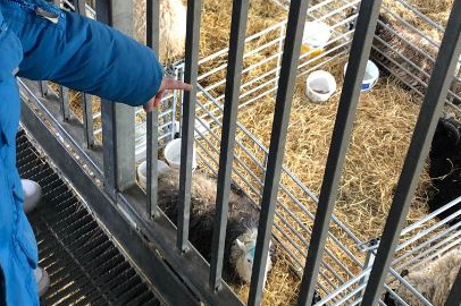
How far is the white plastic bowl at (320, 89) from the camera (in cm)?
343.4
